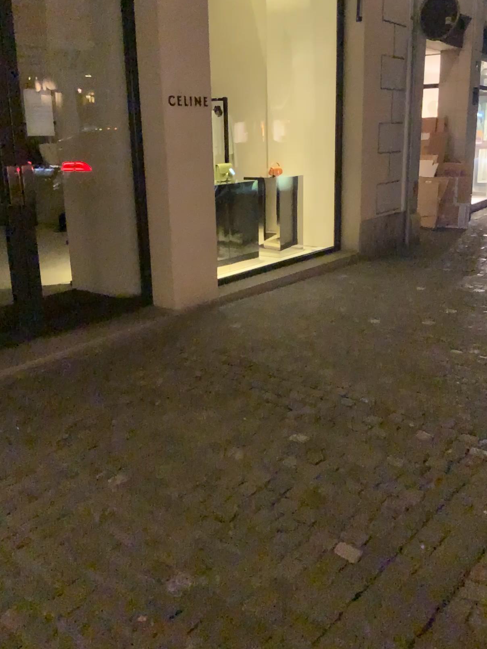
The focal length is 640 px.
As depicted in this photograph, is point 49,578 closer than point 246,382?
Yes

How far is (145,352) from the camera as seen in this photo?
4.43m

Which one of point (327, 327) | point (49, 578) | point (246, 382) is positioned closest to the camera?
point (49, 578)

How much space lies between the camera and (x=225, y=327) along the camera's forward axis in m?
4.95

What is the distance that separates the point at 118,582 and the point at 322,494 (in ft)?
3.05

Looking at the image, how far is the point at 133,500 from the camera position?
107 inches

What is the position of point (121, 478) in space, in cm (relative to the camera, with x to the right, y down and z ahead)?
(-53, 68, 288)

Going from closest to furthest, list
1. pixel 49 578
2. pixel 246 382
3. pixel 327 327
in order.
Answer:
pixel 49 578 → pixel 246 382 → pixel 327 327

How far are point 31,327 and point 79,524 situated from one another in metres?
2.20

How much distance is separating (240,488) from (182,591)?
2.18 ft

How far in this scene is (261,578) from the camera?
7.39 feet

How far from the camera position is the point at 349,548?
240cm

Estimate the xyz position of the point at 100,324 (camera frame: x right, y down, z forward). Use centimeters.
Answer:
(-107, 0, 483)

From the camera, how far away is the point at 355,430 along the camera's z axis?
10.9 feet

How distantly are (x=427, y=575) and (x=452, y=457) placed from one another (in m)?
0.90

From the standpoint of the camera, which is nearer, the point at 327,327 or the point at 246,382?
the point at 246,382

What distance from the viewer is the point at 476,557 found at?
233cm

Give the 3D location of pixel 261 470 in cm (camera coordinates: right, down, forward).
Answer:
(8, 66, 295)

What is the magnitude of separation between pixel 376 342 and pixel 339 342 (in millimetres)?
261

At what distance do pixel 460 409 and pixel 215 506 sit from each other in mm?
1608

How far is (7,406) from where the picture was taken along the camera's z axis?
3.60 meters

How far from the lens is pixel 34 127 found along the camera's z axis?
14.3ft
